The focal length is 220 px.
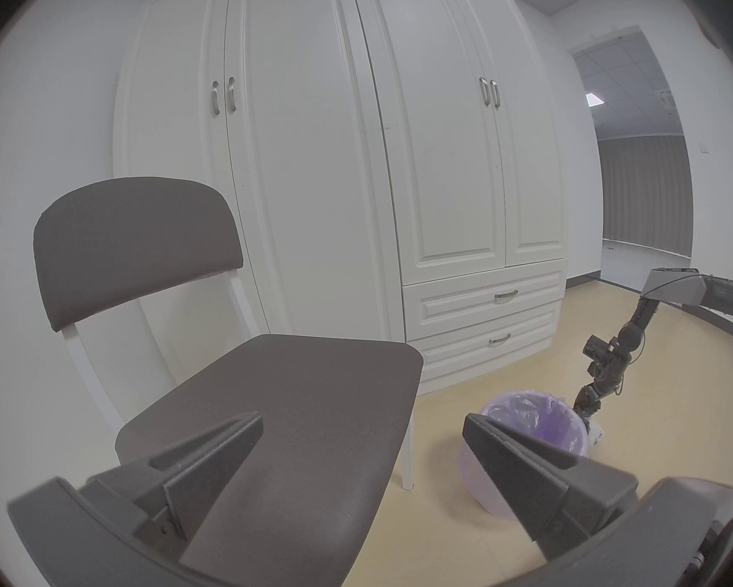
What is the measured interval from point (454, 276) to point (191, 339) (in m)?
0.828

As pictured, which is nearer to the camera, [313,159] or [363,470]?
[363,470]

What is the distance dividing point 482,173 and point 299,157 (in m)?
0.539

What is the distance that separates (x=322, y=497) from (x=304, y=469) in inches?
1.31

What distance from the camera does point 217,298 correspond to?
0.535m

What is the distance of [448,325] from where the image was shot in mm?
712

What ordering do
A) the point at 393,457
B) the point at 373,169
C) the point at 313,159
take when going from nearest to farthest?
1. the point at 393,457
2. the point at 313,159
3. the point at 373,169

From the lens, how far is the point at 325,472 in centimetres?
15.2

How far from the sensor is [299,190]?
1.702ft

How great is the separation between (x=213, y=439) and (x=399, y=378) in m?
0.243

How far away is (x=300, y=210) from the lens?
1.749 feet

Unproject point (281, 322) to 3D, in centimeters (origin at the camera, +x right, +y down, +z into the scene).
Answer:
(-23.9, 8.1, 59.8)

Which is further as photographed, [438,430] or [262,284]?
[438,430]

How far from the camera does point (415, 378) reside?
27.7 cm

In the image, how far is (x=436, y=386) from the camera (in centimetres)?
79.0

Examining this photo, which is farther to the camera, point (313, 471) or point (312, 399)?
point (312, 399)

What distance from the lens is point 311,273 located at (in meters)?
0.580

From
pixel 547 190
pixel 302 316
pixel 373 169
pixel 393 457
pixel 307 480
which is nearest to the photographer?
pixel 307 480

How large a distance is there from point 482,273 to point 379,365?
556 mm

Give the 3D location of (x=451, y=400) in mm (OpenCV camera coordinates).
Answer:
(317, 393, 737)

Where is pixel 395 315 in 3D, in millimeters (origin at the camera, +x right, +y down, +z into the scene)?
(88, 66, 663)

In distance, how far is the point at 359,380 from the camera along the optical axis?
10.83 inches

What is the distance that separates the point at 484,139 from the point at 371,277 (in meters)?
0.571
